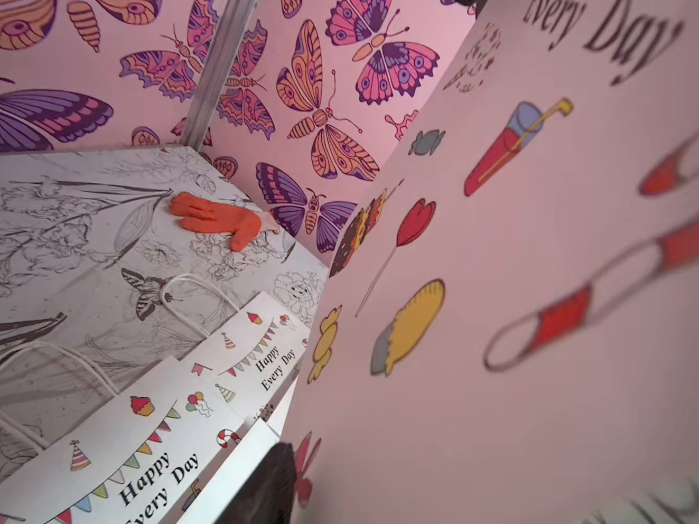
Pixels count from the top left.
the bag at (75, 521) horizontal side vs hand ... left
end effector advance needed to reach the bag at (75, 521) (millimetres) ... 120
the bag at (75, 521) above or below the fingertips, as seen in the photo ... below
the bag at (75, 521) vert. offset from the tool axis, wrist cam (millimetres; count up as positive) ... -241
